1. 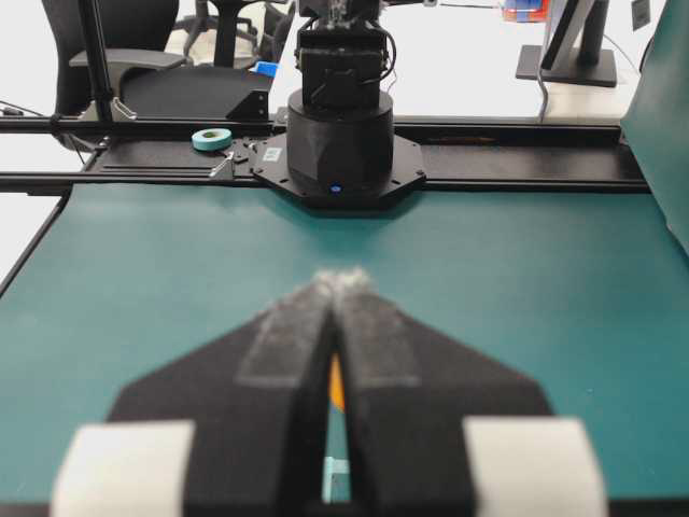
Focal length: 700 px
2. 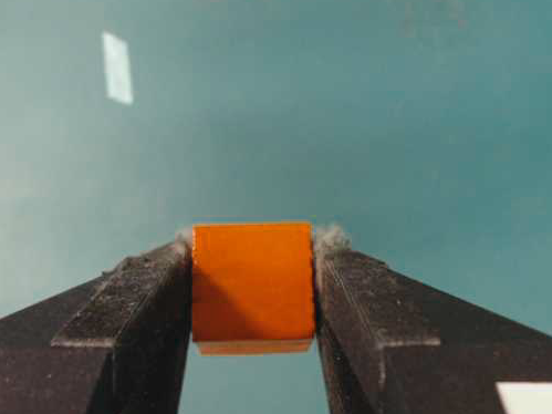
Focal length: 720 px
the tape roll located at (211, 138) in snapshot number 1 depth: 34.9 in.
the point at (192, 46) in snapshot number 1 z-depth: 103.9 in.
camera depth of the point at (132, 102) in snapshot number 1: 55.3 in.
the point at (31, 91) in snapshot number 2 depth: 14.1 in.
